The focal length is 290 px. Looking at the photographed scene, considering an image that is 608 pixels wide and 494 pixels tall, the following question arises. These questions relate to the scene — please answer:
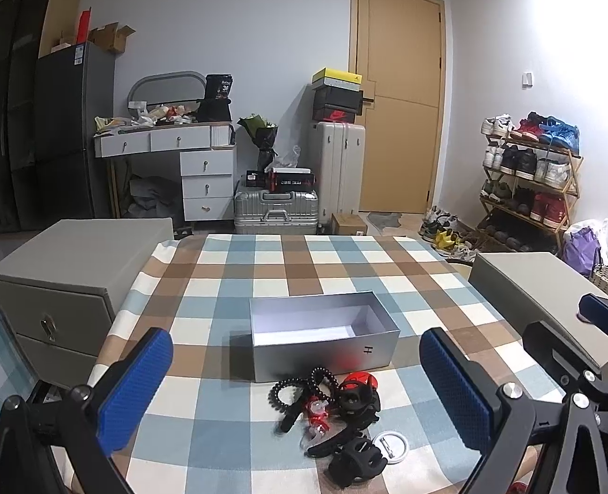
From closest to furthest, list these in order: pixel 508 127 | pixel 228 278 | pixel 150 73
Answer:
pixel 228 278 < pixel 508 127 < pixel 150 73

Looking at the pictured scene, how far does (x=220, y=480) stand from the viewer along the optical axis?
20.0cm

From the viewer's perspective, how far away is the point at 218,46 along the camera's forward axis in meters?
1.736

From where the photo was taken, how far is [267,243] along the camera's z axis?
71.9cm

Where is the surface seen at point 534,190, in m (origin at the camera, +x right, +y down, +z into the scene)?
(1.345, -0.330, 1.268)

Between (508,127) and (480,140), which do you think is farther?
(480,140)

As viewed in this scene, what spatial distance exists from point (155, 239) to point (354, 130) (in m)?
1.452

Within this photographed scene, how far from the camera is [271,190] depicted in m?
1.601

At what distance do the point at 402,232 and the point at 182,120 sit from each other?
1.722 metres

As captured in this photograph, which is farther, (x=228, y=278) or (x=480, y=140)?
(x=480, y=140)

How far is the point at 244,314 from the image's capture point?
451mm

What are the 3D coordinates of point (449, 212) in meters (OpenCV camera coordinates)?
(1.311, -0.315, 2.372)

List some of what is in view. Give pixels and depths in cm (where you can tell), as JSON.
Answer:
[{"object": "black bead bracelet", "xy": [290, 391]}, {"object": "open silver box", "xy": [323, 335]}, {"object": "shoe rack", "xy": [526, 182]}, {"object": "checked tablecloth", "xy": [247, 276], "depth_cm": 56.6}, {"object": "white round badge", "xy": [389, 443], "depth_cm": 24.7}]

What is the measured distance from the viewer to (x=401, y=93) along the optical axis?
2.097 meters

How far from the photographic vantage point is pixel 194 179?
1.706 metres

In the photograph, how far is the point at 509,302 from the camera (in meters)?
0.485

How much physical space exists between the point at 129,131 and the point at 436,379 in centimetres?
198.5

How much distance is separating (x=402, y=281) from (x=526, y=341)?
475mm
